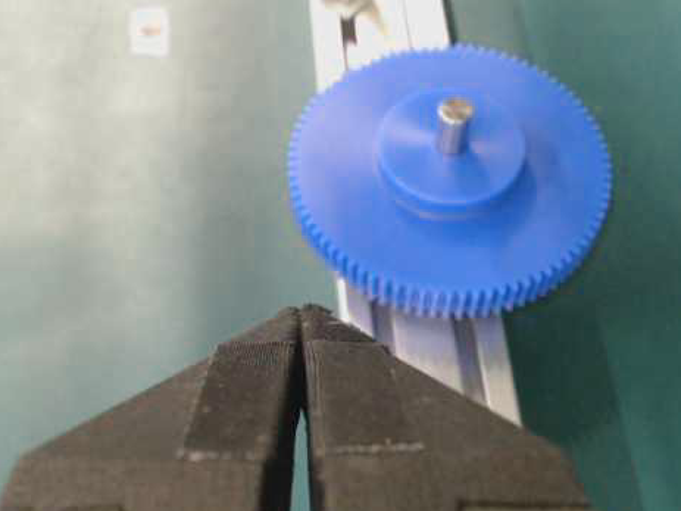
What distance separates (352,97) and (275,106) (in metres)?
0.079

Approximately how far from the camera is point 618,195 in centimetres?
41.3

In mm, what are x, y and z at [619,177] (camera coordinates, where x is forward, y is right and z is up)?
(417, 120, 33)

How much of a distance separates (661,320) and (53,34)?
0.310 meters

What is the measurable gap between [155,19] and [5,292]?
0.160 metres

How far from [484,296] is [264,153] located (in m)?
0.144

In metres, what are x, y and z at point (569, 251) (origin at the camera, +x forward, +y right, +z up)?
(0.332, 0.079, 0.001)

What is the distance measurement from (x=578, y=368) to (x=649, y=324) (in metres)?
0.036

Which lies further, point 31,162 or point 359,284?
point 31,162

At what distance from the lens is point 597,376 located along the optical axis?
0.367 m

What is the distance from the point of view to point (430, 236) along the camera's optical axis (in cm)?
33.5

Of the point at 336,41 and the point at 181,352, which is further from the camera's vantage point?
the point at 336,41

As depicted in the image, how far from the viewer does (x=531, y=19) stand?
0.467 m

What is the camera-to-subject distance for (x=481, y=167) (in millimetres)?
340

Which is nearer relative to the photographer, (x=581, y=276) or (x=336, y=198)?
(x=336, y=198)

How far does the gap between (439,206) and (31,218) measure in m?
0.185

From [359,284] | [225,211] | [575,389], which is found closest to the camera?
[359,284]

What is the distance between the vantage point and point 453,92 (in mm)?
357

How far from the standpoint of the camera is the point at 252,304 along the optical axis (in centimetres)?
38.6

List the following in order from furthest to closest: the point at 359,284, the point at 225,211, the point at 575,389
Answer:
the point at 225,211 > the point at 575,389 > the point at 359,284

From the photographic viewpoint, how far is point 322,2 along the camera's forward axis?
0.431 m

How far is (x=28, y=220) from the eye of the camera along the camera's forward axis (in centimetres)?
41.0

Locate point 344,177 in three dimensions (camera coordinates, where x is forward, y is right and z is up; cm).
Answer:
(35.0, 0.2, 2.8)
